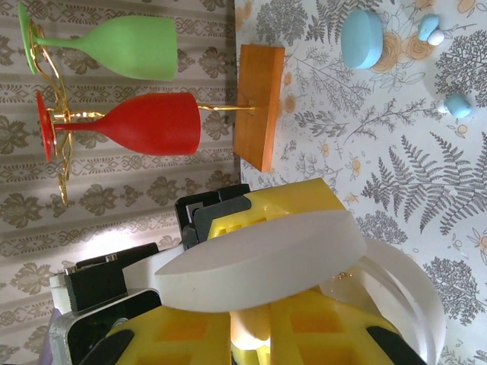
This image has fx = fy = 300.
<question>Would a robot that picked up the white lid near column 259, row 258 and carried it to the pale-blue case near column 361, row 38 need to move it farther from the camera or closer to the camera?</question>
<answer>farther</answer>
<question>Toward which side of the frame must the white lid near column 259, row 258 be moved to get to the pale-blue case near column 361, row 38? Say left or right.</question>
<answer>right</answer>
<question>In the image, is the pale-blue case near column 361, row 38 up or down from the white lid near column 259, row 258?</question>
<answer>up</answer>
